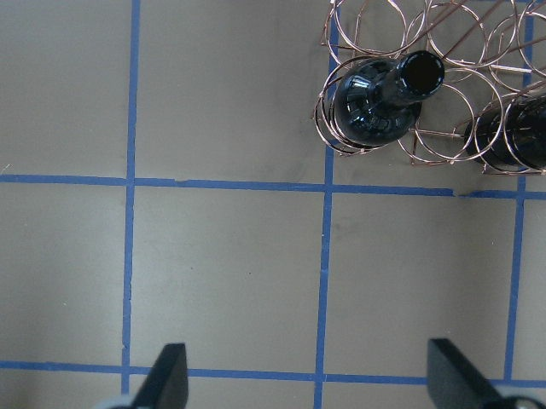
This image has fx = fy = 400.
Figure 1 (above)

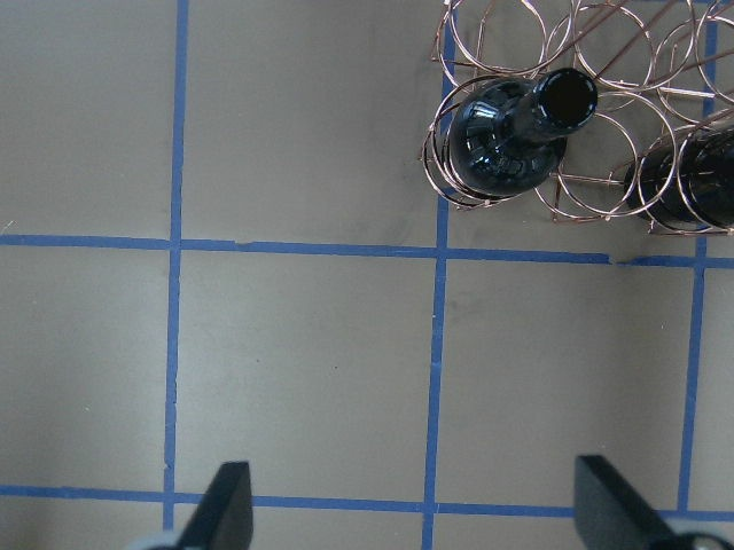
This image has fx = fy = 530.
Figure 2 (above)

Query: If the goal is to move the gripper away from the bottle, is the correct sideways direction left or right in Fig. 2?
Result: left
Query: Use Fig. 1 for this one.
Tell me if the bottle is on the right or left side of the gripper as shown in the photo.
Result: right
